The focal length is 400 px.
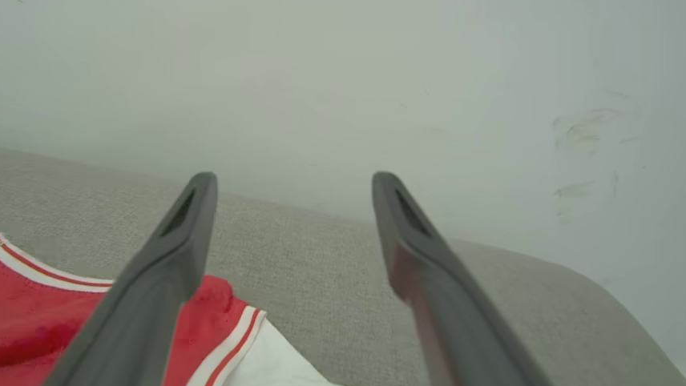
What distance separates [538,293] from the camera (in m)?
0.410

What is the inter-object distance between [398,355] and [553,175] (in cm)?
42.1

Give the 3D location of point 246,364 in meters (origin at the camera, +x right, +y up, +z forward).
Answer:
(-0.059, -0.104, 0.238)

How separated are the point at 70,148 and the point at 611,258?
2.942 ft

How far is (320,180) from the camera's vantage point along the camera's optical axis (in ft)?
2.016

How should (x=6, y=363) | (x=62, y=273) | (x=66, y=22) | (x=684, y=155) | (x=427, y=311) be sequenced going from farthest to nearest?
1. (x=684, y=155)
2. (x=66, y=22)
3. (x=62, y=273)
4. (x=6, y=363)
5. (x=427, y=311)

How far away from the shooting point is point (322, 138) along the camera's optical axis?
22.90 inches

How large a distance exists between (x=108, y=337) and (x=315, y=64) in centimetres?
51.1

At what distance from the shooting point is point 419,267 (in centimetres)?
8.0

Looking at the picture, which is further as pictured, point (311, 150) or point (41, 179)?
point (311, 150)

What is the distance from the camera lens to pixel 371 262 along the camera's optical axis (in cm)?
38.2

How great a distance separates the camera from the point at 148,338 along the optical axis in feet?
0.223

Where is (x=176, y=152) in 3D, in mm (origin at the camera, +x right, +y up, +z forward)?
(-271, 65, 603)

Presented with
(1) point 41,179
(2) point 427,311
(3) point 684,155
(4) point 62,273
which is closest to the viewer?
(2) point 427,311

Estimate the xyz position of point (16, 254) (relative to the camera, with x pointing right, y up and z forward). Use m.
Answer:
(-0.252, -0.049, 0.270)

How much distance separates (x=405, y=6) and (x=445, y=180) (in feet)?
0.841

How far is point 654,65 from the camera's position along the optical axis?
1.696 feet

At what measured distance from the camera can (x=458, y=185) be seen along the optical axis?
0.608 m

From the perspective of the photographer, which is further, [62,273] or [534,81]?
[534,81]

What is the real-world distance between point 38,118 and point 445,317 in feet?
2.480

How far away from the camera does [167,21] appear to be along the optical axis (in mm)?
508

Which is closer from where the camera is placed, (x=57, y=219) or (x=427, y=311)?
(x=427, y=311)

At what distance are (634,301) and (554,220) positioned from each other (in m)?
0.212
